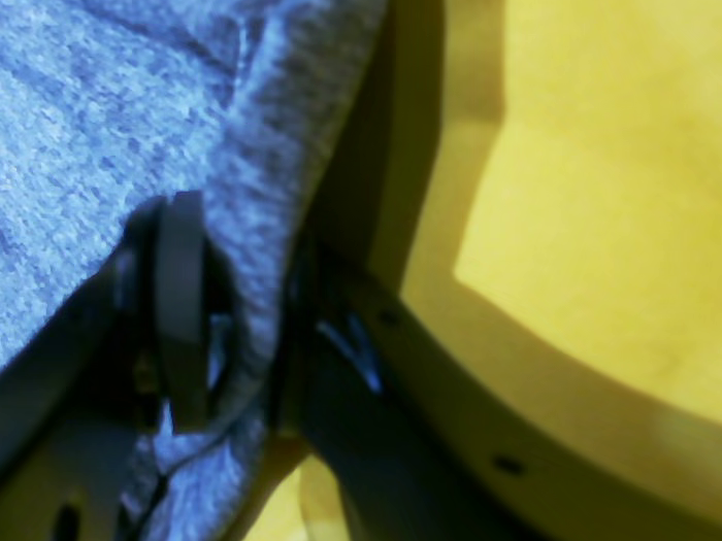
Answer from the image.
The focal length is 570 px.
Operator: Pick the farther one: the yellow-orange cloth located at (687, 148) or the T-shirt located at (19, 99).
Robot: the T-shirt
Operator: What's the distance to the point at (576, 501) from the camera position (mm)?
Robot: 56 mm
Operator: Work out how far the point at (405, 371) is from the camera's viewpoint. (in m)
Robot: 0.073 m
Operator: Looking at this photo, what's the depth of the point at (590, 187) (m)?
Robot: 0.091 m
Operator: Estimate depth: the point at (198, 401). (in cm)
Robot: 9.4 cm
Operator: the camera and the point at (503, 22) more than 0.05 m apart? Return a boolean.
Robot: true
